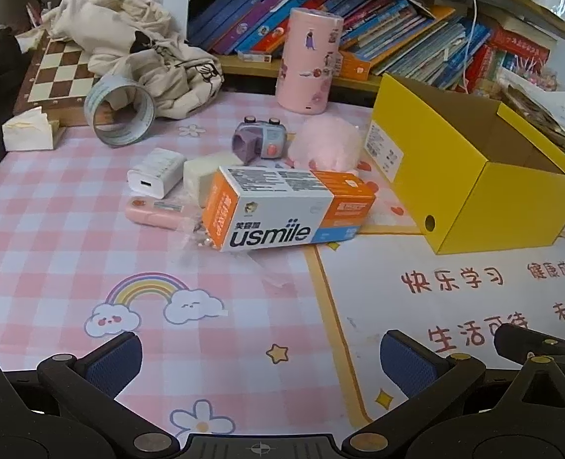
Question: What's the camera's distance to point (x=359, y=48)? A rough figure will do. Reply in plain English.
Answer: Approximately 668 mm.

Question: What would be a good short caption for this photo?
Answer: Gripper over a cluttered pastel desk

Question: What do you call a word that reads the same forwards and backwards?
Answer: A palindrome

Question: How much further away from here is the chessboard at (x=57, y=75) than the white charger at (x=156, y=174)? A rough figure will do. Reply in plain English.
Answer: Roughly 75 mm.

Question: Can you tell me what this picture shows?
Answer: A robot gripper's black fingers reach over a pastel table cover with a usmile box, a yellow box, a pink cylinder and other small items, with a row of books behind.

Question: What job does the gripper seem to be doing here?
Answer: It may be about to pick up or sort items on the table, though it isn't holding anything yet.

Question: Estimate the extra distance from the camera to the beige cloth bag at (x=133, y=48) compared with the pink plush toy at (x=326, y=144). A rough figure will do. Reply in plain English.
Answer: 72 mm.

